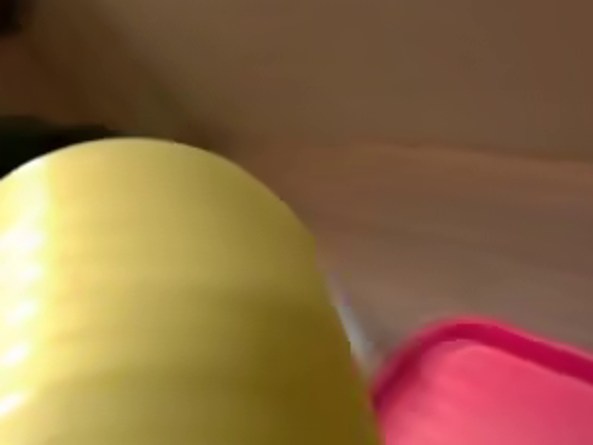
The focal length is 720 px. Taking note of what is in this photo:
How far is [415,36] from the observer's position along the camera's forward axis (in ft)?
1.924

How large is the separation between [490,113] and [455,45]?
0.072 meters

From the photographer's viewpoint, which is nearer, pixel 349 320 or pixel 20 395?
pixel 20 395

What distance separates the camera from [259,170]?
0.885 meters

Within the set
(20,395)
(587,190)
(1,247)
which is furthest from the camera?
(587,190)

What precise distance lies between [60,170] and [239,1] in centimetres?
64.2

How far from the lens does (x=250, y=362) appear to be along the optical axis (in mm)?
83

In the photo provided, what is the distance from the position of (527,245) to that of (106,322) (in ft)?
1.685

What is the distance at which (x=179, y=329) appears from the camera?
0.266 feet

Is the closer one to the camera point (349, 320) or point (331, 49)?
point (349, 320)

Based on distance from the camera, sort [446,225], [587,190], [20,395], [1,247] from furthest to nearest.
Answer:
[446,225] → [587,190] → [1,247] → [20,395]

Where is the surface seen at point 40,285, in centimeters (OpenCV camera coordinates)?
(-3.2, 0.8, 8.4)

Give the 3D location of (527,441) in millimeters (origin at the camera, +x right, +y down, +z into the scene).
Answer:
(130, 128, 450)

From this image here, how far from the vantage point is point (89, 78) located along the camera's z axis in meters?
1.006

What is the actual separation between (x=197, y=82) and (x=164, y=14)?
129 mm

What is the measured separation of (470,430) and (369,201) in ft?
0.921

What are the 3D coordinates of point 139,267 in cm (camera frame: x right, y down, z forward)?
(-1.9, 0.6, 8.7)

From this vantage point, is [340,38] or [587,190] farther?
[340,38]

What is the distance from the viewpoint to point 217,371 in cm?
7.9

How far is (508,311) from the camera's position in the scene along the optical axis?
52.7cm

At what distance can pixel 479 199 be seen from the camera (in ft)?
2.048

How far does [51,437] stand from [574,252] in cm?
51.0

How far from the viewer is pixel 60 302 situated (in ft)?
0.268
